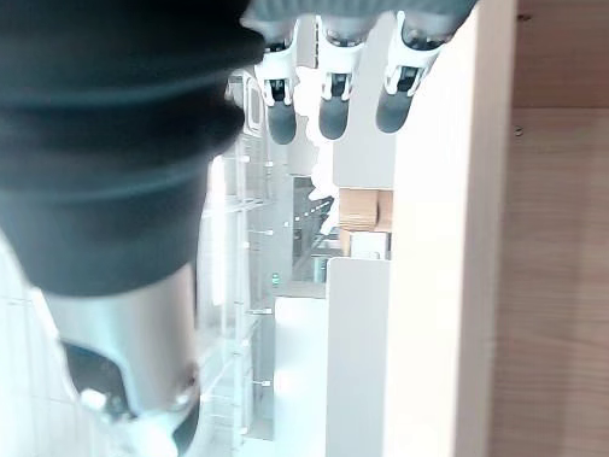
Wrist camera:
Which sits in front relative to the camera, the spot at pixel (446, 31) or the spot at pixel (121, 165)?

The spot at pixel (121, 165)

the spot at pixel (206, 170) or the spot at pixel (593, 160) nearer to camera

The spot at pixel (206, 170)

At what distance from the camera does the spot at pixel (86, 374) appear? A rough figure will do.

Approx. 7 cm

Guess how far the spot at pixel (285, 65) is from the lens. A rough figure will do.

Approx. 15 cm

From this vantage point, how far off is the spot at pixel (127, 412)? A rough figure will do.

Approx. 7 cm

